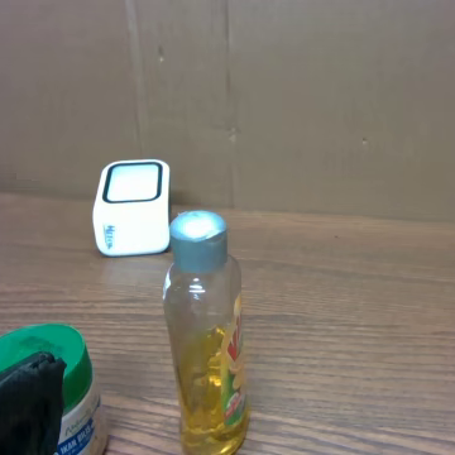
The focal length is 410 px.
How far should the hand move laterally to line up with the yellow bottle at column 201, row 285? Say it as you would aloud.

Four centimetres to the left

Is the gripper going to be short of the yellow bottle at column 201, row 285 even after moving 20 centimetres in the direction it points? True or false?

False

